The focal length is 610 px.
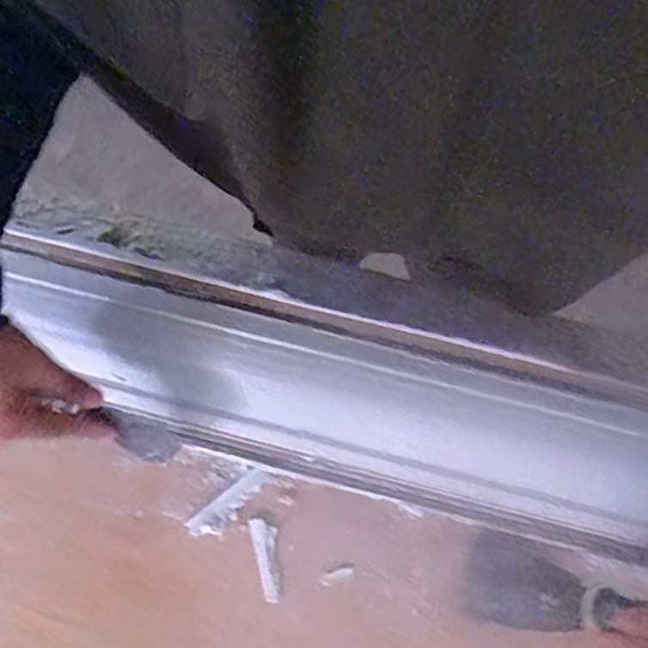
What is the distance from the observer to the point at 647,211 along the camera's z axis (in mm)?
488

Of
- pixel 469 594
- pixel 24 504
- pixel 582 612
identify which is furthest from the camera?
pixel 24 504

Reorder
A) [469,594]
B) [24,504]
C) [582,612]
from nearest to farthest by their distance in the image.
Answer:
[582,612] → [469,594] → [24,504]

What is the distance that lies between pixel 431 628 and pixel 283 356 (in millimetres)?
244

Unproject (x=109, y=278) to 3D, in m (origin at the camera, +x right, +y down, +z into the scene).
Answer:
(-0.168, -0.035, 0.479)

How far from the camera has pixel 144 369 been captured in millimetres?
456

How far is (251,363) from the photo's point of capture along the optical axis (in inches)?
19.42

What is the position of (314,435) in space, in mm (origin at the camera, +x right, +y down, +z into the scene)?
(-7, 90, 496)

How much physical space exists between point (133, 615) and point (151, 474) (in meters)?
0.12

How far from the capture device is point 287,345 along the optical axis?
1.665 feet

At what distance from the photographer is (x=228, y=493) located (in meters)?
0.49

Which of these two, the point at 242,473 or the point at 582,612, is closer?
the point at 582,612

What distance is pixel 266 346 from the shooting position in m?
0.50

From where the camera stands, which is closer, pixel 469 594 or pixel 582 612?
pixel 582 612

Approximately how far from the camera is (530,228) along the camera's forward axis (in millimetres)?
533

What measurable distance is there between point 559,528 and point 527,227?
250 millimetres

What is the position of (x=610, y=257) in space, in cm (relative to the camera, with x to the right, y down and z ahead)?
(23.9, -5.5, 50.9)

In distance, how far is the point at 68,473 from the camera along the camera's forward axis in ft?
1.71

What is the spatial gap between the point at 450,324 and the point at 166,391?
25.7 cm

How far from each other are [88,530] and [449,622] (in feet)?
0.99

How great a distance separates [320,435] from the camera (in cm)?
49.7

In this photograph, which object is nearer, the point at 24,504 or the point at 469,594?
the point at 469,594

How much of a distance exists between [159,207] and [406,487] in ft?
1.08
